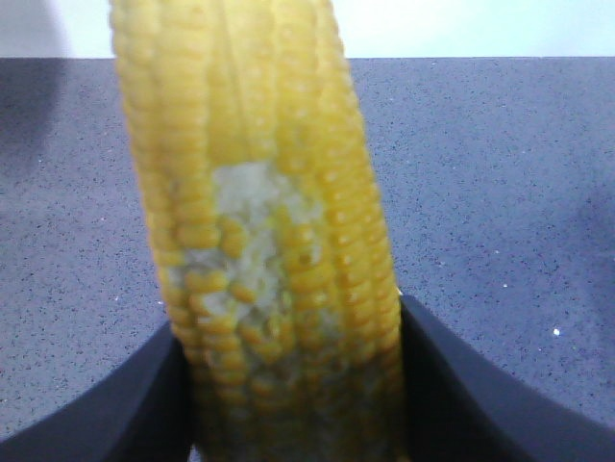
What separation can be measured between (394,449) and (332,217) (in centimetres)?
5.2

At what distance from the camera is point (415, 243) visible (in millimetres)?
451

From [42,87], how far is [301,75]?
575mm

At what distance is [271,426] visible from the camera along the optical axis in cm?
9.7

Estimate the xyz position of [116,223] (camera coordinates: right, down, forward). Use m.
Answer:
(-0.174, 0.010, 0.469)

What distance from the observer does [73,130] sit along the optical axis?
1.733 ft

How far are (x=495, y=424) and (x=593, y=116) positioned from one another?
0.562m

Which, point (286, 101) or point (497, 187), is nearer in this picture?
point (286, 101)

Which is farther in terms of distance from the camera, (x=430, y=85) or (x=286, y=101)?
(x=430, y=85)

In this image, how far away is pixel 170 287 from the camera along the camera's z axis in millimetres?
94

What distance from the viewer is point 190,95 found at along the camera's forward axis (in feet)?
0.274

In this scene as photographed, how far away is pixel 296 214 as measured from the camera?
9.0cm

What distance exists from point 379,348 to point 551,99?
53.8 cm

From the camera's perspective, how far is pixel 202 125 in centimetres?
8.6

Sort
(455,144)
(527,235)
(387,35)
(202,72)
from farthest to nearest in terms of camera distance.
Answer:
(387,35), (455,144), (527,235), (202,72)

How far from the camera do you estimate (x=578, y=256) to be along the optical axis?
0.440m

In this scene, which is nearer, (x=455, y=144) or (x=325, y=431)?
(x=325, y=431)

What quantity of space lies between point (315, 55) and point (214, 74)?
0.059 ft

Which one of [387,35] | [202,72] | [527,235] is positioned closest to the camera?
[202,72]

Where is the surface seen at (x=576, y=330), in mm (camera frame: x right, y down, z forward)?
(240, 99, 406)

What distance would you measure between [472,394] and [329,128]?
5.1 cm

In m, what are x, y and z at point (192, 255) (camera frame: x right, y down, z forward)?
(-0.020, 0.008, 0.092)

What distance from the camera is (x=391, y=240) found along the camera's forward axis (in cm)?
45.4
